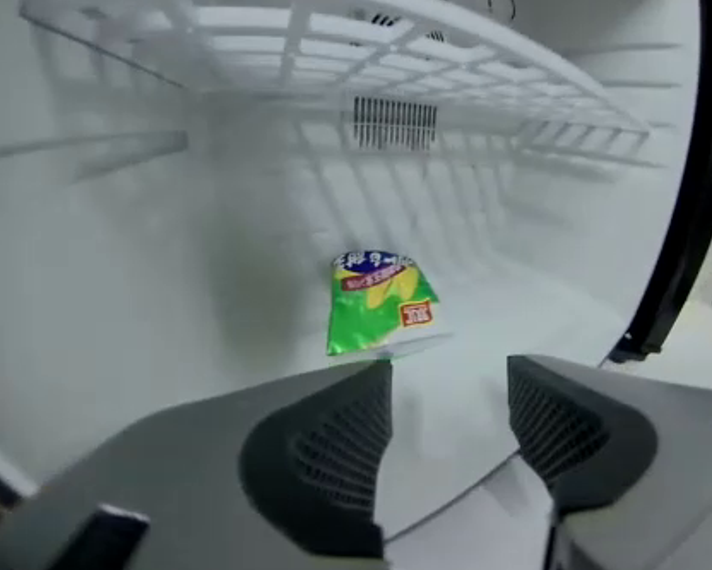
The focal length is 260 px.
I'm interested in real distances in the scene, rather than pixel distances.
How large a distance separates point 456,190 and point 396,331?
16.1 cm

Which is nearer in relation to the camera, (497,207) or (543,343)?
(543,343)

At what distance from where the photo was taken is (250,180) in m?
0.181

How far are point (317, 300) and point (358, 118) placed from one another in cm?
15.9

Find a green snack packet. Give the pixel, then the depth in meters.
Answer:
[380,302], 0.200 meters

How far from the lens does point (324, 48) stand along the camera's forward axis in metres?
0.085

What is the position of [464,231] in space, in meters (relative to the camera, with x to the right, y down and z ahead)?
(0.123, -0.059, 0.273)

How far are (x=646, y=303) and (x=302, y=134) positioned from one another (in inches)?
15.10

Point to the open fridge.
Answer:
(67, 262)

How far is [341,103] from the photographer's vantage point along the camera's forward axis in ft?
0.580

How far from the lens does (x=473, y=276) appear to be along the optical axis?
0.292 metres

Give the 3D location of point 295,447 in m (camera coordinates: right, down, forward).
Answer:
(-0.016, 0.039, 0.062)

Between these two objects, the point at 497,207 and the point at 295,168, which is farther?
the point at 497,207

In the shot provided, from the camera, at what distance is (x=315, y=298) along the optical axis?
0.788ft

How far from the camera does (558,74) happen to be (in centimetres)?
6.6

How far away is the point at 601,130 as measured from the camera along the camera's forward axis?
14.6 centimetres

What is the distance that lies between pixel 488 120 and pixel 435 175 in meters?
0.095

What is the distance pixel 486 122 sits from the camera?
8.58 inches
